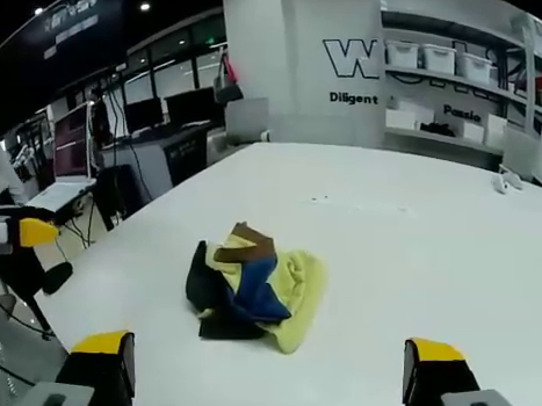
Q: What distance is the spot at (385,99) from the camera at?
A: 180.2 cm.
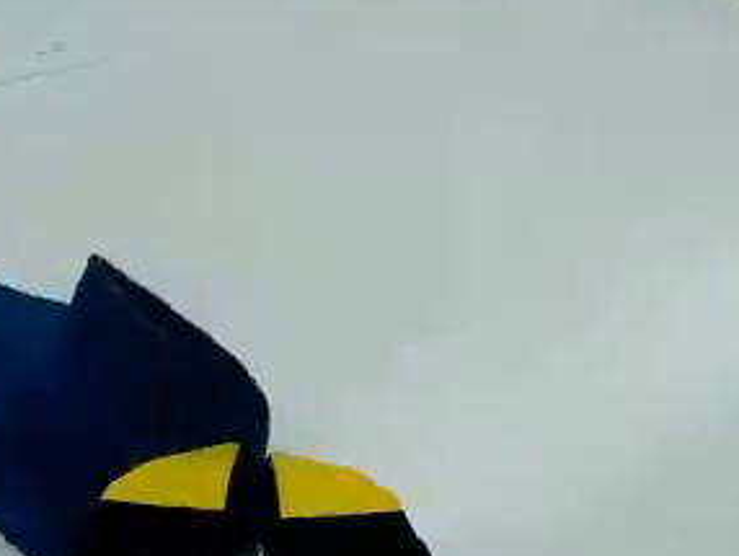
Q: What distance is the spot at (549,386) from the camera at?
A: 19.9 cm.
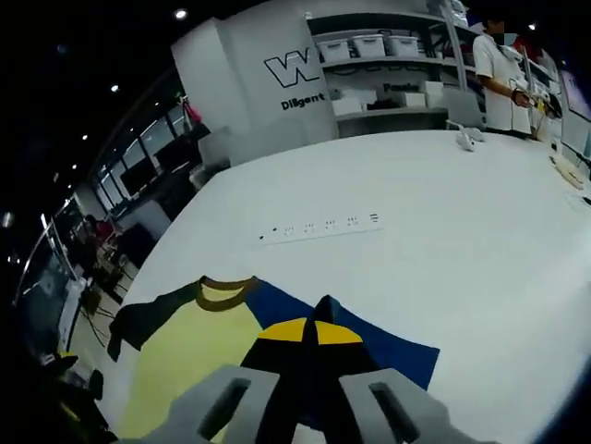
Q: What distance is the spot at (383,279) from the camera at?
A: 25.3 cm.
